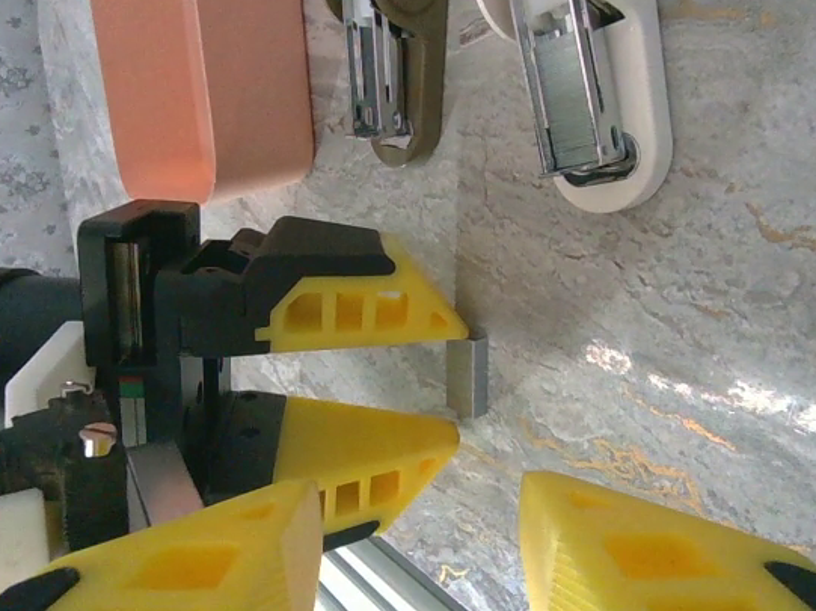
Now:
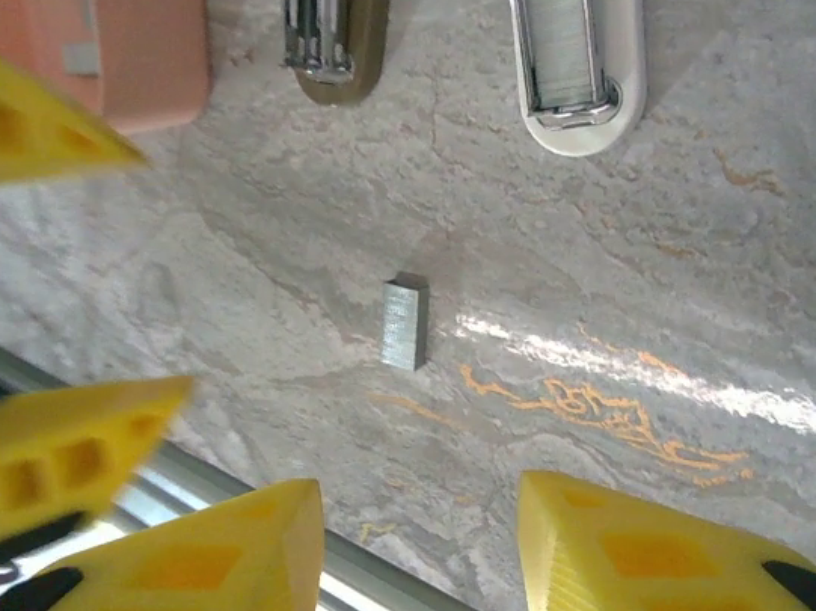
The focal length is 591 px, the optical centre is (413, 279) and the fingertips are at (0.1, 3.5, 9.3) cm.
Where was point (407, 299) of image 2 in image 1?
[469, 349]
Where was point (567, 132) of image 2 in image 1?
[592, 187]
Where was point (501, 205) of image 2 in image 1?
[546, 260]
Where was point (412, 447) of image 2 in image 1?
[479, 494]
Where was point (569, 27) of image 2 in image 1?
[576, 88]
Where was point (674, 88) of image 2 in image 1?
[702, 139]
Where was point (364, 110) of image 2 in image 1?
[428, 169]
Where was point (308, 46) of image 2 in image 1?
[369, 114]
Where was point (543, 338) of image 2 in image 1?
[591, 396]
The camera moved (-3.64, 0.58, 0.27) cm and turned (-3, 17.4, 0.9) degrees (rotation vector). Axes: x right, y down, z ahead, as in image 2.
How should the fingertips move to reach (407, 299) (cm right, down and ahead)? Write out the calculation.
Same point in image 1: (469, 349)
Lens distortion: small
With the camera's turn undone = (469, 349) rotated by (3, -17.4, -0.9) degrees = (289, 319)
Disparity in x = 289 - 407 = -118 px
Pixels from centre = 289 - 413 = -124 px
Depth = (focal length * move right - pixels from centre * move ahead) / disparity = (591 * (-3.64) - (-124) * 0.27) / (-118) = (-2151.24 - (-33.48)) / (-118) = -2117.76 / (-118) = 17.9 cm
Right of the camera = (x - centre x) * depth / focal length = (407 - 413) * 17.9 / 591 = -0.2 cm
Down from the camera = (y - centre y) * depth / focal length = (299 - 279) * 17.9 / 591 = 0.6 cm
From the fingertips = (right, down, depth) - fingertips = (-0.2, 0.6, 17.9) - (0.1, 3.5, 9.3) = (-0.3, -2.9, 8.6) cm
If I closed now, would that point be between the fingertips? no
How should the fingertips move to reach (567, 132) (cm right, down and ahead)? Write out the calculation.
Same point in image 1: (592, 187)
Lens distortion: small
With the camera's turn undone = (592, 187) rotated by (3, -17.4, -0.9) degrees = (406, 158)
Disparity in x = 406 - 567 = -161 px
Pixels from centre = 406 - 413 = -7 px
Depth = (focal length * move right - pixels from centre * move ahead) / disparity = (591 * (-3.64) - (-7) * 0.27) / (-161) = (-2151.24 - (-1.89)) / (-161) = -2149.35 / (-161) = 13.3 cm
Right of the camera = (x - centre x) * depth / focal length = (567 - 413) * 13.3 / 591 = 3.5 cm
Down from the camera = (y - centre y) * depth / focal length = (132 - 279) * 13.3 / 591 = -3.3 cm
From the fingertips = (right, down, depth) - fingertips = (3.5, -3.3, 13.3) - (0.1, 3.5, 9.3) = (3.4, -6.8, 4.0) cm
If I closed now, would that point be between the fingertips? no
